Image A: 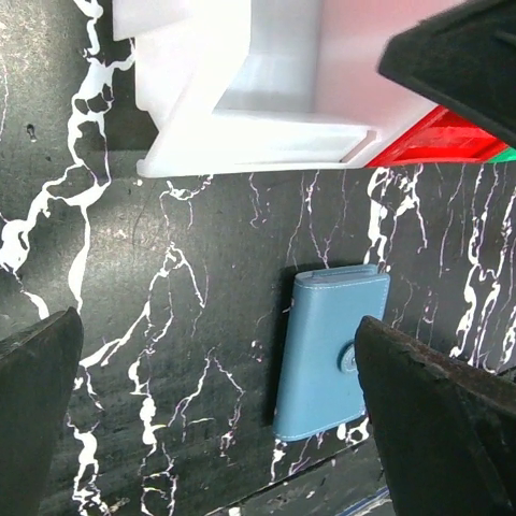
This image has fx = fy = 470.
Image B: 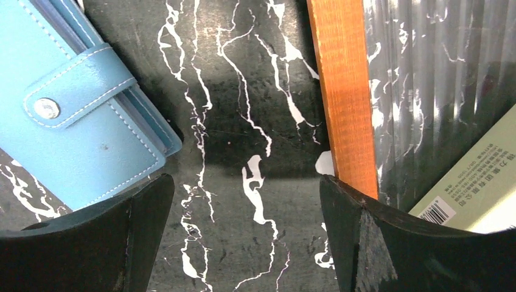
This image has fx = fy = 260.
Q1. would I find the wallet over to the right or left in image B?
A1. left

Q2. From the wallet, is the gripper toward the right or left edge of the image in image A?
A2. left

